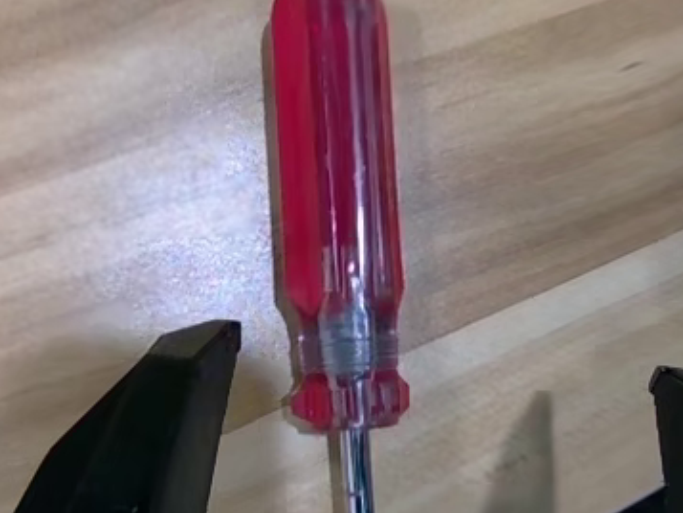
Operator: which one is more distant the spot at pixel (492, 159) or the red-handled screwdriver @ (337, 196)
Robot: The spot at pixel (492, 159).
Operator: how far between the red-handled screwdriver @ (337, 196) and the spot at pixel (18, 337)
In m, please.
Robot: ~0.068 meters.
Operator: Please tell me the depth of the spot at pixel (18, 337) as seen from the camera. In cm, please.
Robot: ~15.1 centimeters.
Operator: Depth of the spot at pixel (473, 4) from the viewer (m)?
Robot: ~0.175 meters.
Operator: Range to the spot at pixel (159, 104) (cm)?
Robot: ~16.2 centimeters.
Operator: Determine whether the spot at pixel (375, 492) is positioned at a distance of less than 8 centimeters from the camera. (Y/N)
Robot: N.
